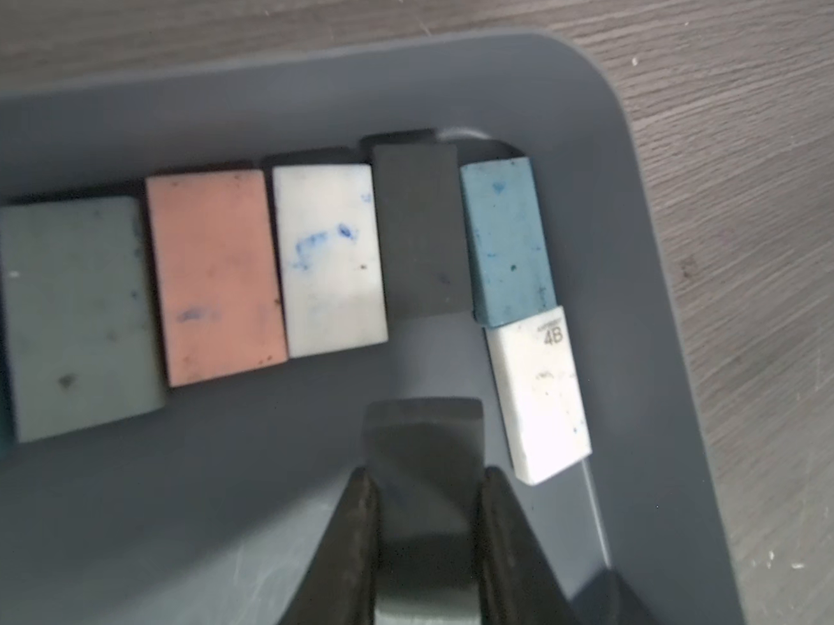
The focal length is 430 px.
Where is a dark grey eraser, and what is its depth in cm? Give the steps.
Position in the image: (416, 171)
Edges: (412, 143), (431, 314)
Size in pixels = √((431 − 412)² + (314 − 143)²) = 172 px
Physical size ≈ 4.4 cm
Depth = focal length × physical size / size in pixels = 430 × 4.4 / 172 = 11.0 cm
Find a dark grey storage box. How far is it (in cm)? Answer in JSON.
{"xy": [139, 532], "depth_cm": 9.7}
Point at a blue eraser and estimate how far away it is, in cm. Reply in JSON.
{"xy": [509, 261], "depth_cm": 12.5}
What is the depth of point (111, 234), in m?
0.091
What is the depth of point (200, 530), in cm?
10.1
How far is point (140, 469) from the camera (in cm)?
9.8
